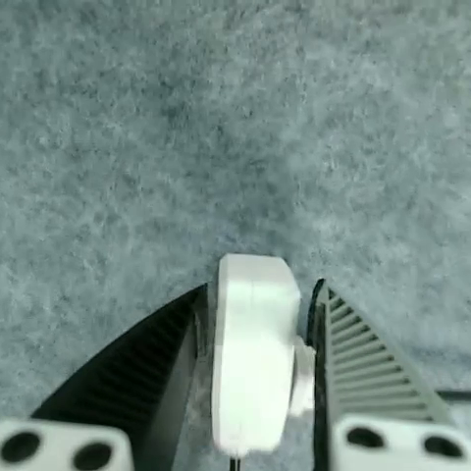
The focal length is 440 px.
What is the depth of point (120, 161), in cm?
13.0
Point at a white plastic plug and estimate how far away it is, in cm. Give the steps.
Location: (255, 363)
Edge pixels: (260, 450), (266, 256)
Size in the image = sqrt((266 - 260)^2 + (450 - 256)^2) = 194 px
Real size ≈ 5.2 cm
Distance = focal length * real size / size in the image = 440 * 5.2 / 194 = 11.8 cm
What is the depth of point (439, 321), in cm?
13.2
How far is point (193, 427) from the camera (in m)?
0.147
